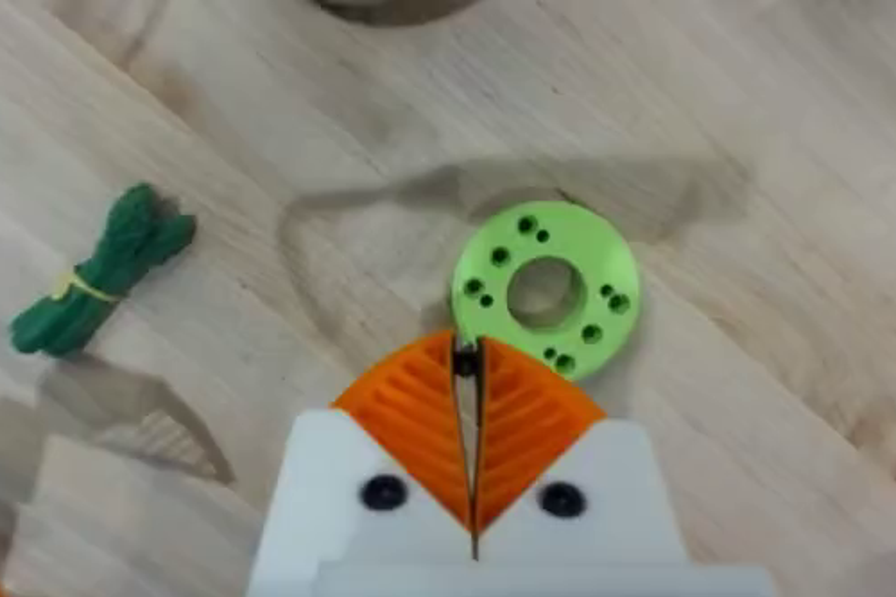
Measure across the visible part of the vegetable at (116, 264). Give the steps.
Real size ≈ 9.4 cm
Edges: (41, 352), (172, 200)
Size in the image = √((172 - 41)² + (352 - 200)²) = 201 px
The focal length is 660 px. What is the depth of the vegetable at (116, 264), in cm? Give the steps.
Depth = focal length · real size / size in the image = 660 · 9.4 / 201 = 30.9 cm
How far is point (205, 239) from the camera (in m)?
0.322
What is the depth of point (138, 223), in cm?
29.3
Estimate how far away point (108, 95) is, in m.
0.309
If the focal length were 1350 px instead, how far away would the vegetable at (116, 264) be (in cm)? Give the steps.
Depth = focal length · real size / size in the image = 1350 · 9.4 / 201 = 63.1 cm
